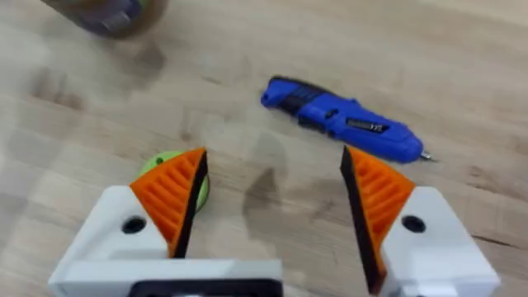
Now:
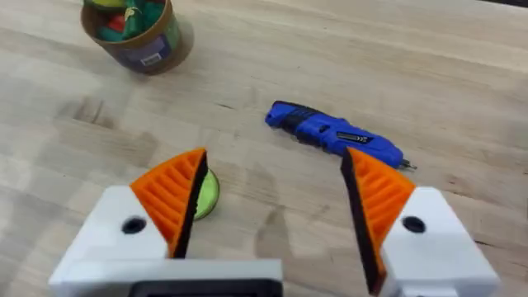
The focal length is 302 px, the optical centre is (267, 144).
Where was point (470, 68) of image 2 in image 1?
[511, 32]
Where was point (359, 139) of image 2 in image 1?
[372, 127]
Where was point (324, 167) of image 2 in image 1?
[330, 156]
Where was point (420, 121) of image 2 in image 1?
[444, 101]
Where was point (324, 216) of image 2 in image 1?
[328, 213]
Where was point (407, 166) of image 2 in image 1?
[427, 158]
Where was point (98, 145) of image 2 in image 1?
[65, 130]
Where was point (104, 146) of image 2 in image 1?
[72, 131]
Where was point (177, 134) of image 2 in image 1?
[157, 117]
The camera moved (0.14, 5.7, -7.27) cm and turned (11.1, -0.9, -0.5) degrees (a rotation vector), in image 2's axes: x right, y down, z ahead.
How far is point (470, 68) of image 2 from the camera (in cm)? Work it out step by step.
In image 1: (511, 32)
Lens distortion: small
With the camera's turn undone = (511, 32) rotated by (-11.1, 0.9, 0.5) degrees = (507, 96)
Shift in x = 507 - 470 = 37 px
Pixels from centre = 507 - 267 = 240 px
Depth = (focal length * move right - pixels from centre * move ahead) / shift = (302 * 0.14 - 240 * (-7.27)) / 37 = (42.28 - (-1744.8)) / 37 = 1787.08 / 37 = 48.3 cm
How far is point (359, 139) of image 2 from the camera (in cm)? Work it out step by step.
In image 1: (372, 127)
Lens distortion: small
With the camera's turn undone = (372, 127) rotated by (-11.1, 0.9, 0.5) degrees = (378, 187)
Shift in y = 187 - 139 = 48 px
Pixels from centre = 187 - 144 = 43 px
Depth = (focal length * move down - pixels from centre * move ahead) / shift = (302 * 5.7 - 43 * (-7.27)) / 48 = (1721.4 - (-312.61)) / 48 = 2034.01 / 48 = 42.4 cm
